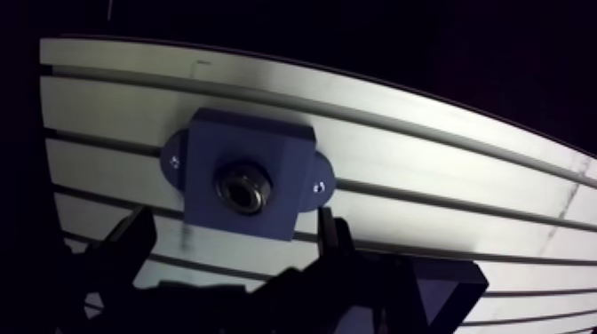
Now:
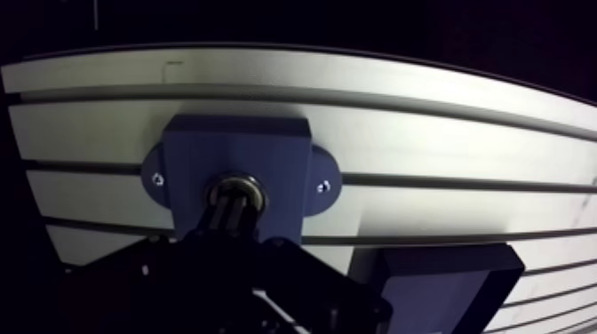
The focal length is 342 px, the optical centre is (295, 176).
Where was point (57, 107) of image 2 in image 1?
[89, 85]
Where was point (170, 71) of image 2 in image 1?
[199, 69]
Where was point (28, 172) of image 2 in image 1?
[48, 140]
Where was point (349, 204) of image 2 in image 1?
[338, 206]
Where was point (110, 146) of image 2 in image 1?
[133, 126]
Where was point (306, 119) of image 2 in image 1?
[311, 127]
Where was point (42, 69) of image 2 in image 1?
[81, 48]
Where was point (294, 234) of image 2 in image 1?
[288, 229]
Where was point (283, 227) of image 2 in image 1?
[280, 220]
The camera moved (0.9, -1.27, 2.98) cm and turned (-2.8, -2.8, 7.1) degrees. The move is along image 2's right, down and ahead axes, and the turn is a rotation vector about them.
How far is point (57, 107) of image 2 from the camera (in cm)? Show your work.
In image 1: (89, 85)
Lens distortion: too large to triangulate
Estimated depth ≈ 17.2 cm
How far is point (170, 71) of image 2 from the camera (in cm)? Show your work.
In image 1: (199, 69)
Lens distortion: too large to triangulate
Estimated depth ≈ 16.8 cm
